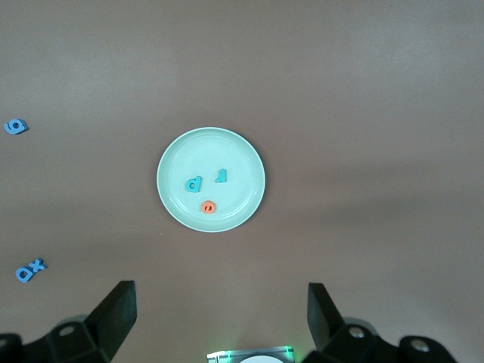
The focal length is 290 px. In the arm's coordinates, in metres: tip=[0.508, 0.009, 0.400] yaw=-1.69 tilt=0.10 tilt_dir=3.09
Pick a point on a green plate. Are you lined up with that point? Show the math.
Green plate: at (174, 154)
Where the gripper would land: (234, 169)
Gap right in the image ~ -0.110 m
Gap up in the image ~ 0.031 m
Image right, in the arm's axes = (cos(yaw), sin(yaw)) = (cos(-1.69), sin(-1.69)) = (-0.119, -0.993)
Image up, in the arm's axes = (-sin(yaw), cos(yaw)) = (0.993, -0.119)
Move = gap right * image right + gap up * image up = -0.110 * (-0.119, -0.993) + 0.031 * (0.993, -0.119) = (0.044, 0.106) m
Goal = tip + move = (0.508, 0.009) + (0.044, 0.106) = (0.552, 0.115) m
Distance to move = sqrt(0.044**2 + 0.106**2) = 0.115 m
Lined up (within 0.02 m)? 0.115 >= 0.02, so no
